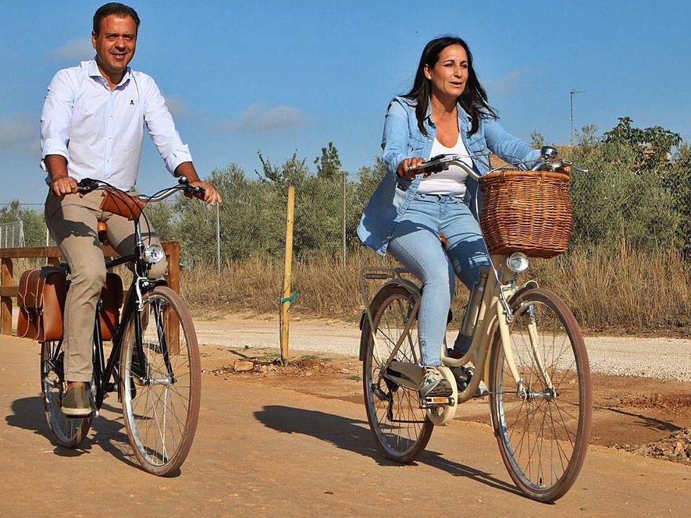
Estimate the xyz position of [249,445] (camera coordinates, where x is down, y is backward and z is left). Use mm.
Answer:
(1035, -6001, 531)

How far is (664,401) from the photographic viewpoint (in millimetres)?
7932

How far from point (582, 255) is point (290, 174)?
59.5 ft

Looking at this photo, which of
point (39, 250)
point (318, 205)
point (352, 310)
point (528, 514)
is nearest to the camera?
point (528, 514)

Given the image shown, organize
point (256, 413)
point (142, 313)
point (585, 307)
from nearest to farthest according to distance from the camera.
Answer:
1. point (142, 313)
2. point (256, 413)
3. point (585, 307)

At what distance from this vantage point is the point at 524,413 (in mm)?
5044

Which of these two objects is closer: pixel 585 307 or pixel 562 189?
pixel 562 189

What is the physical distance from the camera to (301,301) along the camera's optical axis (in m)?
20.5

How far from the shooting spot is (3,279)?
14358 mm

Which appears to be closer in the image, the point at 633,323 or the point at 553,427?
the point at 553,427

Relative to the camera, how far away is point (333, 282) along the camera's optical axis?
65.8ft

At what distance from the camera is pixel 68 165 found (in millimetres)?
5534

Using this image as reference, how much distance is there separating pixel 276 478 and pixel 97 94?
2.15 m

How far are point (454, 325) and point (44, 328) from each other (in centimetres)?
1044

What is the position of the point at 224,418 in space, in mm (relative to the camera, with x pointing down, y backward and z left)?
(1032, -7013, 783)

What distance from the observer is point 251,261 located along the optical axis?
24312 mm

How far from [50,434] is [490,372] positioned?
108 inches

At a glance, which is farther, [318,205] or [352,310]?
[318,205]

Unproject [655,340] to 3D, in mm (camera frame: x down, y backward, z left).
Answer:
(1008, -13401, -3830)

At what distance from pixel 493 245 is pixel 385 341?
4.65 feet

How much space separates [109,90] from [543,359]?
2594 mm

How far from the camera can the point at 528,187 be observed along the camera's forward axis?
4.66m

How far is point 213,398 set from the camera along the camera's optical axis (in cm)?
798
